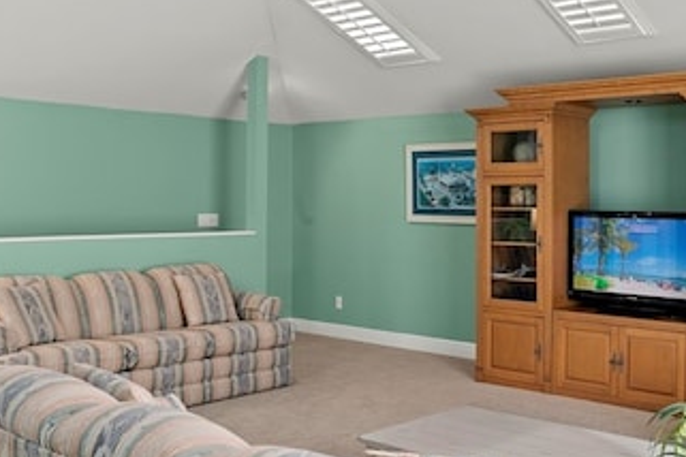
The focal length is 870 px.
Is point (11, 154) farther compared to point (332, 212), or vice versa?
point (332, 212)

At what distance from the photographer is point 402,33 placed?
628 cm

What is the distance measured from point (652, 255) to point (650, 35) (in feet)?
4.61

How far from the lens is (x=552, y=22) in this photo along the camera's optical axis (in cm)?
543

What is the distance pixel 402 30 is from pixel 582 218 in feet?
6.17

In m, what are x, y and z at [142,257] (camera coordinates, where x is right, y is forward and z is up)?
(-1.42, 6.44, -0.20)

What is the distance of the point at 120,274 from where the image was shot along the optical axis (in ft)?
20.0

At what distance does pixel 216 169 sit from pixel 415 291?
7.15ft

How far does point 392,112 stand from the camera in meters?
7.57

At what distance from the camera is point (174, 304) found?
614 centimetres

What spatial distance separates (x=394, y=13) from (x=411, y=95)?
1.14 metres

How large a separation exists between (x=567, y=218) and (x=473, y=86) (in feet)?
4.60

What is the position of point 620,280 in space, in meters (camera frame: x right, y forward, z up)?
(1.84, 5.59, -0.35)

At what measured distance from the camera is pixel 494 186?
6071 millimetres

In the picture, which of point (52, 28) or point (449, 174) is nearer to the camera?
point (52, 28)

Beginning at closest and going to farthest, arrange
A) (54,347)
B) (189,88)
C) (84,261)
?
(54,347)
(84,261)
(189,88)

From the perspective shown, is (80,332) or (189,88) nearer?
(80,332)

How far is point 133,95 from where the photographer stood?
23.7 ft

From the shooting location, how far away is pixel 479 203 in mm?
6142

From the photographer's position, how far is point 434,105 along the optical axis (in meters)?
7.15

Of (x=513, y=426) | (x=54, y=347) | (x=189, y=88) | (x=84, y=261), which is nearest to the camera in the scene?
(x=513, y=426)

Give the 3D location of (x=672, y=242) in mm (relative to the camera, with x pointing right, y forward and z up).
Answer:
(2091, 5307, -90)

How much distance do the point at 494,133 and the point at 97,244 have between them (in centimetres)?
286
